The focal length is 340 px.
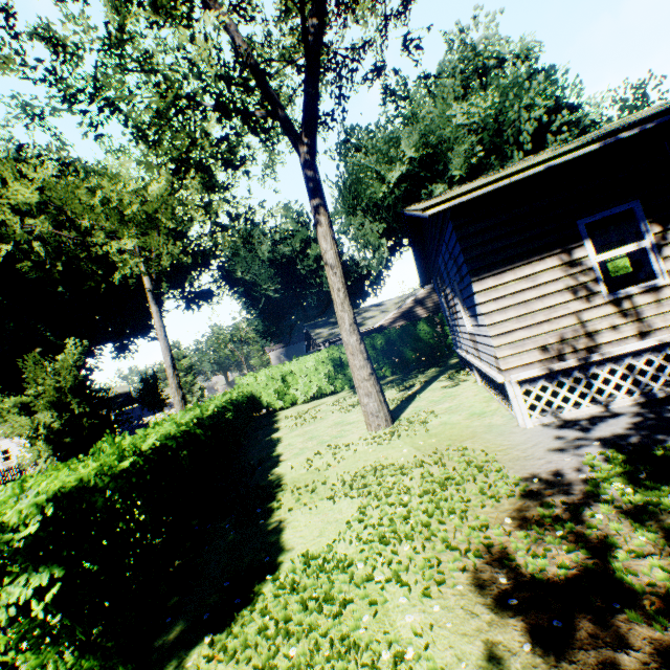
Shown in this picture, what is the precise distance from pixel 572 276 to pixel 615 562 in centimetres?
506

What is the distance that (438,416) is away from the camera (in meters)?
9.42

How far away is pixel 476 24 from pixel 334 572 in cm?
4366

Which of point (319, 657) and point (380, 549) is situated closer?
point (319, 657)

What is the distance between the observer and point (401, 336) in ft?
68.3

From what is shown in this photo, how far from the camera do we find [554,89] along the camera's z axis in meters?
23.0

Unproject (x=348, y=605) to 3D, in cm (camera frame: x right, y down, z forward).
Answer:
(14, 284, 352)

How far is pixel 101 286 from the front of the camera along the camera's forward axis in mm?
33156

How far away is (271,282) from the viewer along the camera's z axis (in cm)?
4712

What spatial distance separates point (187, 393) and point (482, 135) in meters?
69.8

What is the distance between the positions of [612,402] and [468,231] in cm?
425

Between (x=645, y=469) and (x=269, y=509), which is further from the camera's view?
(x=269, y=509)

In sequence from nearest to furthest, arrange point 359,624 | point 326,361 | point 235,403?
point 359,624 < point 235,403 < point 326,361

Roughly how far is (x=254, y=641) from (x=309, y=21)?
48.3ft

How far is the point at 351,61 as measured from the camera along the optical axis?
42.6ft

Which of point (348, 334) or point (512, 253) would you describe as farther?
point (348, 334)

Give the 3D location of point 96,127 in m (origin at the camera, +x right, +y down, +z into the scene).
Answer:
(-6.73, -5.87, 9.47)

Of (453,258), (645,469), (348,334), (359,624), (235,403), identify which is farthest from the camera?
(235,403)

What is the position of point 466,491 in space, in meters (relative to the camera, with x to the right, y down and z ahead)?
(1.97, 2.34, 5.02)

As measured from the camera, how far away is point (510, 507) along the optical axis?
4.30 metres

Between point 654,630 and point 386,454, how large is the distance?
17.7 ft

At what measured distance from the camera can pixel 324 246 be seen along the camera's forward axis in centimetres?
1023

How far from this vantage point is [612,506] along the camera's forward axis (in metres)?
3.71
